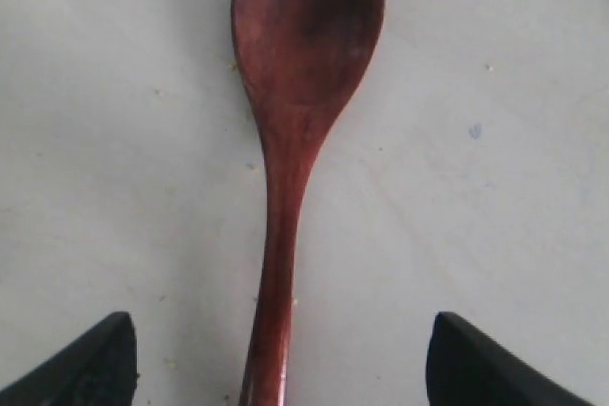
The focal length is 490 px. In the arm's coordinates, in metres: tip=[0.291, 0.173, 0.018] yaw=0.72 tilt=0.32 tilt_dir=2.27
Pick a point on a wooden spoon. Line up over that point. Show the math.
Wooden spoon: pixel (303, 47)
Where the gripper would land: (283, 324)
Error right in the image ≈ 0.005 m
Error up in the image ≈ 0.078 m
Image right, in the arm's axes = (cos(yaw), sin(yaw)) = (cos(0.72), sin(0.72)) = (0.752, 0.659)
Image up, in the arm's axes = (-sin(yaw), cos(yaw)) = (-0.659, 0.752)
Move = error right × image right + error up × image up = 0.005 × (0.752, 0.659) + 0.078 × (-0.659, 0.752) = (-0.048, 0.062) m
Target = tip + move = (0.291, 0.173) + (-0.048, 0.062) = (0.243, 0.235) m
Length of the move = √((-0.048)² + 0.062²) = 0.078 m
Lined up already (within 0.02 m)? 0.078 ≥ 0.02, so no
